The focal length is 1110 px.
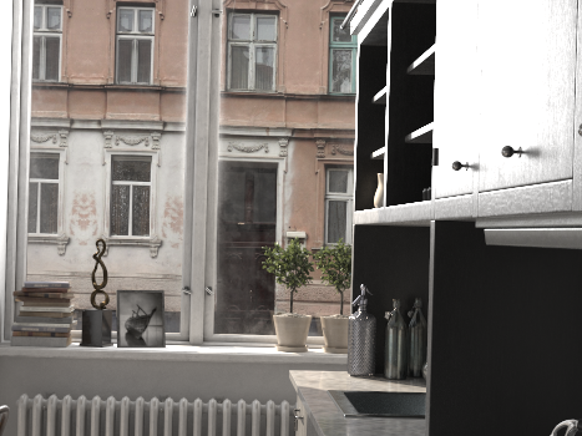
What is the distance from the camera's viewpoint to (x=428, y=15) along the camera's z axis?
3544 millimetres

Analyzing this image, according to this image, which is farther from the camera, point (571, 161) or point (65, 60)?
point (65, 60)

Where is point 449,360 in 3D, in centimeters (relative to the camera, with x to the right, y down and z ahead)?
(39, 35, 273)

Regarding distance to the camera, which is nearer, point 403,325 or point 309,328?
point 403,325

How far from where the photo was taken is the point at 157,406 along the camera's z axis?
4.75 m

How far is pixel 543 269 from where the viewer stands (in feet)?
9.00

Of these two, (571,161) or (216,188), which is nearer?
(571,161)

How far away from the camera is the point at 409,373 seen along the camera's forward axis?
4240 mm

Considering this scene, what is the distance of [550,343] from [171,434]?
2.40 meters

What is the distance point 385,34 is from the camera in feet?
13.4

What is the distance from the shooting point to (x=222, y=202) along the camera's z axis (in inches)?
204

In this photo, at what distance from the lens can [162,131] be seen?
5.17m

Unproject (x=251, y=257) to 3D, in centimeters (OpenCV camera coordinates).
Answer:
(-19, 19, 519)

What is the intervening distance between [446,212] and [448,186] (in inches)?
2.4

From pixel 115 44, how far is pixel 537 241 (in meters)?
3.56

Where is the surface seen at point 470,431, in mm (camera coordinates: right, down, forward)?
(439, 525, 2728)

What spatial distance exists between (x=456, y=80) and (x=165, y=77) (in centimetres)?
284

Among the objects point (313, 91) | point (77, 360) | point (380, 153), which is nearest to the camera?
point (380, 153)

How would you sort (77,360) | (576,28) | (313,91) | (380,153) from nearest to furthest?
(576,28) < (380,153) < (77,360) < (313,91)

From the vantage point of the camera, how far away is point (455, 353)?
2.73 meters

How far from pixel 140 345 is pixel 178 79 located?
4.13ft

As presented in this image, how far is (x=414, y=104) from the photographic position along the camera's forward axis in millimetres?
3538

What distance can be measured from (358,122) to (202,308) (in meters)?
1.31
